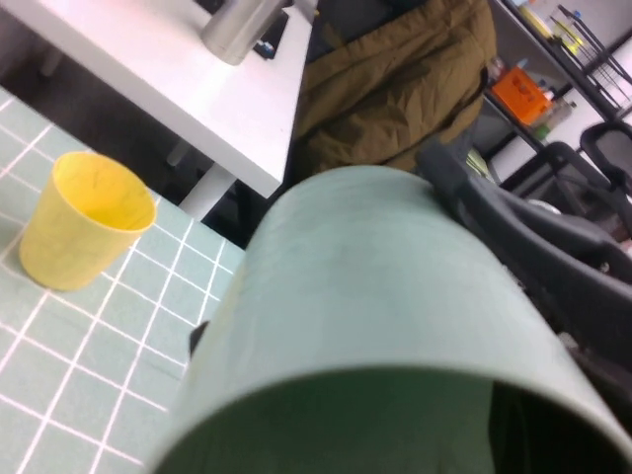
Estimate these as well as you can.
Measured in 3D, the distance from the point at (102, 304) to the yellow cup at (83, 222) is 9 cm.
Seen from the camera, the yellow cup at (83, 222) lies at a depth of 39 cm.
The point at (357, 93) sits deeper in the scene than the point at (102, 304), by 108 cm.
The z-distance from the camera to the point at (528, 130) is 238 cm.
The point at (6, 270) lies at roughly 43 cm from the camera.
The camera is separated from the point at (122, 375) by 43 cm.
